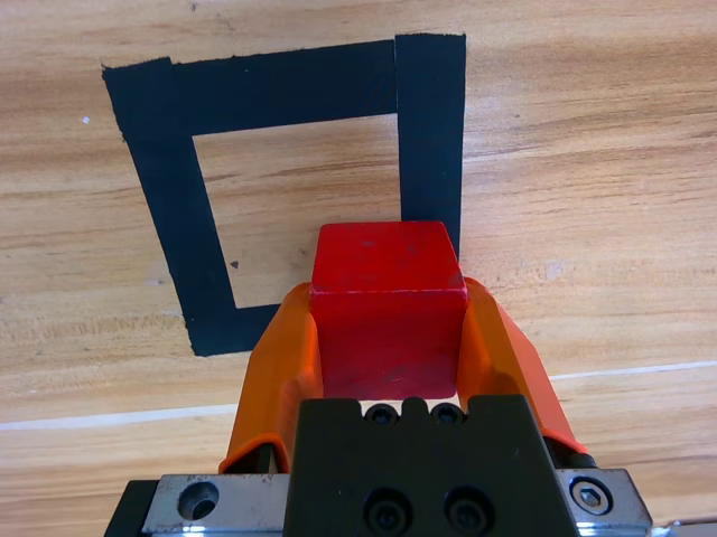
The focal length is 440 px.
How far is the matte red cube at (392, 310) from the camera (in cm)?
11.2
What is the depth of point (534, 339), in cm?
17.3
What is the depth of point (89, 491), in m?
0.208
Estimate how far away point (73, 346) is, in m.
0.167
